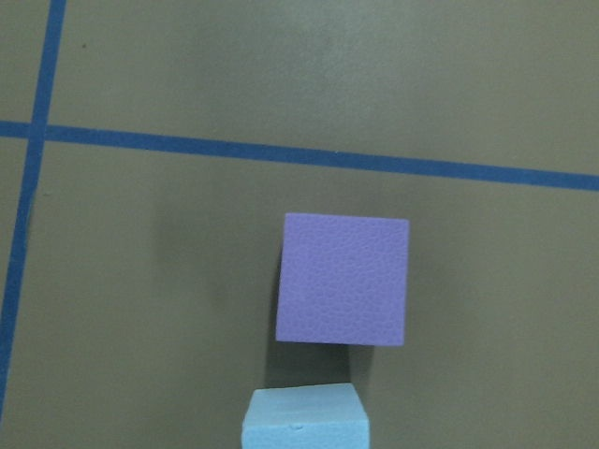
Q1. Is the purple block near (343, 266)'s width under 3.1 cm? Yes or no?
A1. No.

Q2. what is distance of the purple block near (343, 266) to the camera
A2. Roughly 21.3 cm.

